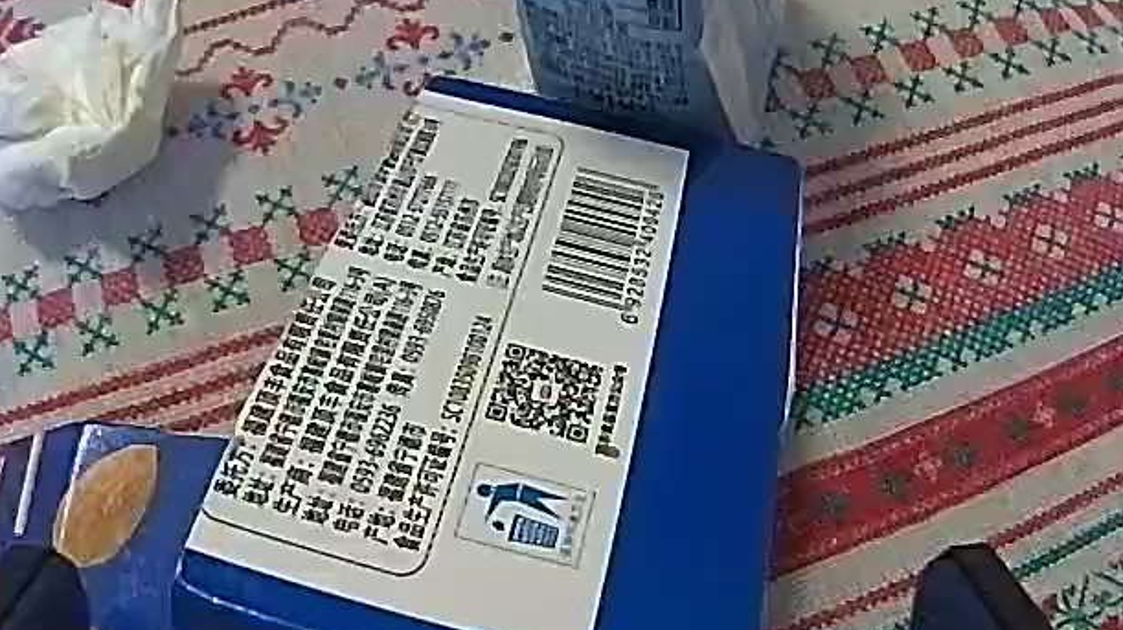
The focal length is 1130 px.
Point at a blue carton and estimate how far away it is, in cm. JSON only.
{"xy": [497, 489], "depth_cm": 11.3}
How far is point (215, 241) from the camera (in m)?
0.168
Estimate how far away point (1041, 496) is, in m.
0.154
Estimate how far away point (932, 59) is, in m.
0.188
